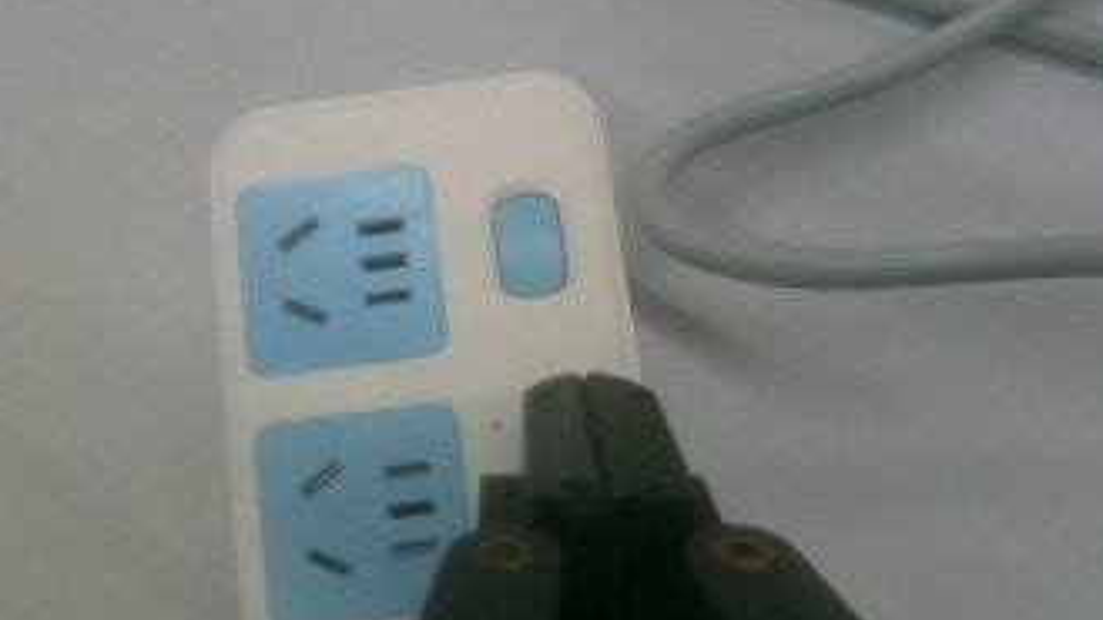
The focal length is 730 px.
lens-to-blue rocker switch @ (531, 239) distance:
12.5 centimeters.
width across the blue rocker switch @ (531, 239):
1.1 centimeters.
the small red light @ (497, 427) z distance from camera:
12.2 centimeters.
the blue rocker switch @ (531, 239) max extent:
1.8 centimeters.
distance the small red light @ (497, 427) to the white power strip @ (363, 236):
4.0 centimeters.
